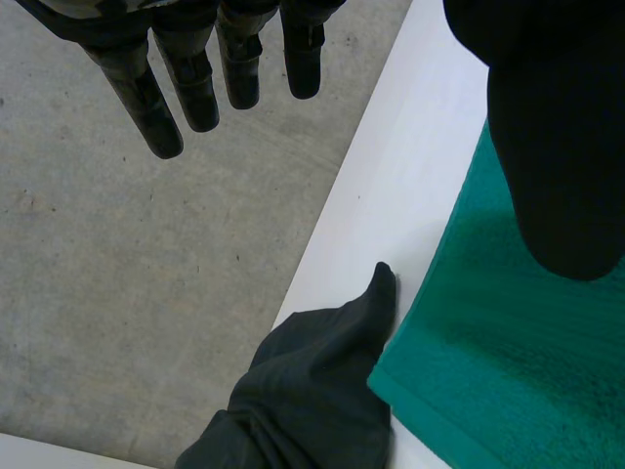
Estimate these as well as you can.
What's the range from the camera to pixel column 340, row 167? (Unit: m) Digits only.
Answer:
0.673
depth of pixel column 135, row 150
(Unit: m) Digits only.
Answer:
0.581
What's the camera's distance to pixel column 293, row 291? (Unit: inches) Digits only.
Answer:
24.6
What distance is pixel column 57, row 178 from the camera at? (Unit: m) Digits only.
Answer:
0.554
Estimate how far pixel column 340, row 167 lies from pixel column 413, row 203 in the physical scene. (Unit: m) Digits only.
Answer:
0.324
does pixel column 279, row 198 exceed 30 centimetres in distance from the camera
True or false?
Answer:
true
